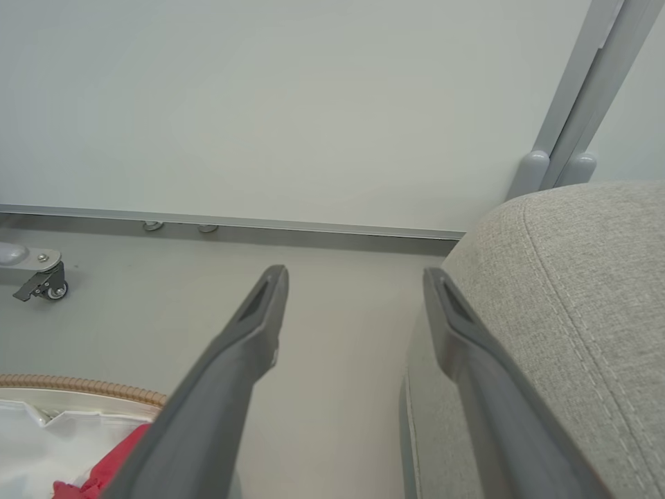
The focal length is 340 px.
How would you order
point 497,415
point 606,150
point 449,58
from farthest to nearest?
1. point 606,150
2. point 449,58
3. point 497,415

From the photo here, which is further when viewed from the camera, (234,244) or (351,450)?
(234,244)

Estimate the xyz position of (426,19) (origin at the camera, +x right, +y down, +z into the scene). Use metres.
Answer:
(0.106, -0.261, 0.374)

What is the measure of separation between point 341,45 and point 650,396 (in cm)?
42.5

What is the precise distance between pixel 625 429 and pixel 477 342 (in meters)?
0.105

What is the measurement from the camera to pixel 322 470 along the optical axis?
0.389 metres

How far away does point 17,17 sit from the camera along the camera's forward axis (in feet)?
1.329

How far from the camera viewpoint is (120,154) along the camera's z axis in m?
0.532

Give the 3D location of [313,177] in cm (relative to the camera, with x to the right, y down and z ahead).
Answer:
(-2.9, -11.3, 53.1)

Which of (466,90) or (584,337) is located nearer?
(584,337)

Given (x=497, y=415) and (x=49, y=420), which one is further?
(x=49, y=420)

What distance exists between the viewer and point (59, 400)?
0.325 m

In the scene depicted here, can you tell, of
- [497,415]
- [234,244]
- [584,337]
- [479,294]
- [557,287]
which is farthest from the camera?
[234,244]

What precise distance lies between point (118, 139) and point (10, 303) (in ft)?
1.109

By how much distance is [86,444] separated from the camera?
340mm

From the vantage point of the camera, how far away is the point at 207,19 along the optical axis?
0.394 m

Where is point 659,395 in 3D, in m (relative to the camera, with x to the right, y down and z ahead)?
(0.128, 0.057, 0.124)

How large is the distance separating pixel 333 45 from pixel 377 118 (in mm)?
105

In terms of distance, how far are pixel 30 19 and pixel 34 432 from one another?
0.479 metres

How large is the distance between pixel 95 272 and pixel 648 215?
745 mm

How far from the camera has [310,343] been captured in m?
0.509

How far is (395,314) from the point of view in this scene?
0.544m

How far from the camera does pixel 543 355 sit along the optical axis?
0.529ft
